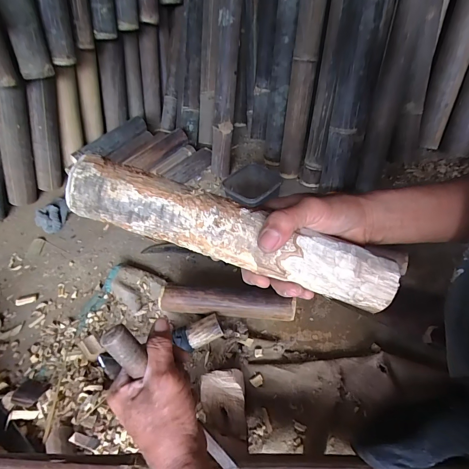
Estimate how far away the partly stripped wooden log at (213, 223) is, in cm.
29.3
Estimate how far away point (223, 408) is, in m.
0.475
